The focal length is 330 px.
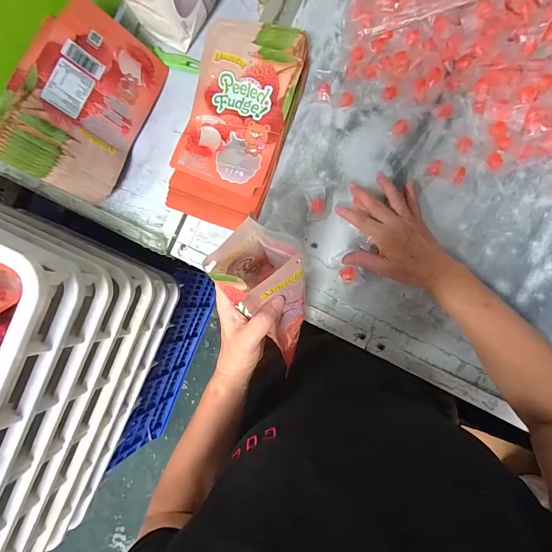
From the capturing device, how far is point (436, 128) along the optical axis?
510 mm

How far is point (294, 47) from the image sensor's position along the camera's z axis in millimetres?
489

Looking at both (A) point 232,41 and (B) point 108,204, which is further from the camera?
(B) point 108,204

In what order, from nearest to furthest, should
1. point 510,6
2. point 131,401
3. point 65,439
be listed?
point 510,6 < point 65,439 < point 131,401

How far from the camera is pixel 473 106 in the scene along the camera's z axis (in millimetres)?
496

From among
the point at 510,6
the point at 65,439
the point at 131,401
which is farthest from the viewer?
the point at 131,401

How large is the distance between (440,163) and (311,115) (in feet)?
0.708

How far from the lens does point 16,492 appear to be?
502 millimetres

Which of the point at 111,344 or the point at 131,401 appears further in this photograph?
the point at 131,401

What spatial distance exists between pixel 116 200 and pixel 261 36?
360mm

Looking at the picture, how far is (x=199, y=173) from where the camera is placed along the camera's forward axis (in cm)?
53.5

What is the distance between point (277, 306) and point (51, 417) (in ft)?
1.374

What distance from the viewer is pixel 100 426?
2.163 ft

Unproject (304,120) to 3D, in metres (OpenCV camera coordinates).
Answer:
(0.047, -0.256, 0.544)

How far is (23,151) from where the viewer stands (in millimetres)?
478

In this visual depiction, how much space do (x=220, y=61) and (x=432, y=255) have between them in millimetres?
434

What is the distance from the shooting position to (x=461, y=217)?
19.46 inches

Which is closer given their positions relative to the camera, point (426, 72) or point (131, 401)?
point (426, 72)

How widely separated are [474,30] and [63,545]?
1.953 meters

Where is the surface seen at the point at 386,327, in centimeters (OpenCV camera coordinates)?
(16.9, 7.8, 50.0)

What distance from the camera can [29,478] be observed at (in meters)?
0.506

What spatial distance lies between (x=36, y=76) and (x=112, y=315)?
37.3 centimetres

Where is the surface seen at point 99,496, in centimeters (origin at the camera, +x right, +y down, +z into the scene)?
(-66.3, 82.7, 122.9)
